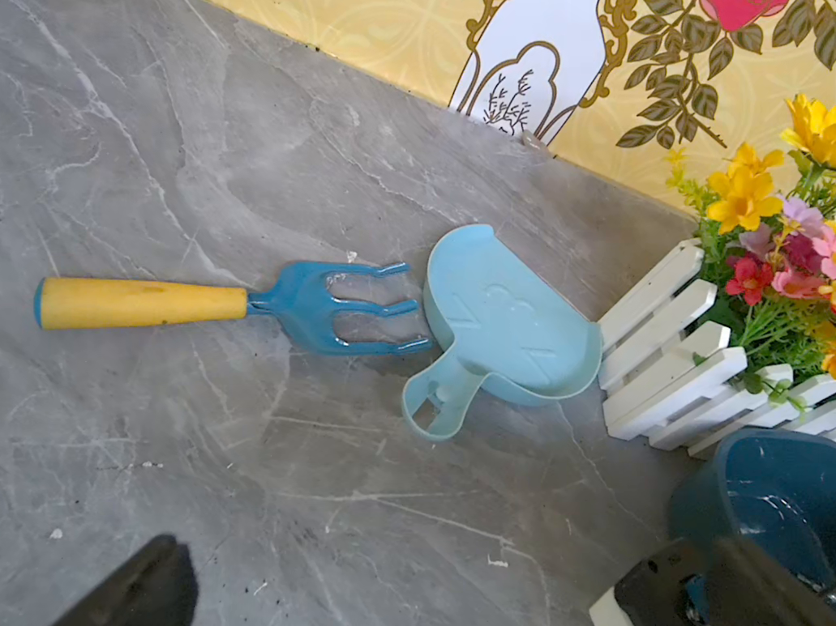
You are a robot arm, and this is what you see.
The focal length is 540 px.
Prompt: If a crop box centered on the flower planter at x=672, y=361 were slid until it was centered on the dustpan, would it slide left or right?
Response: Left

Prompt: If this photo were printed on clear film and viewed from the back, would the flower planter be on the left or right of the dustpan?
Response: Left

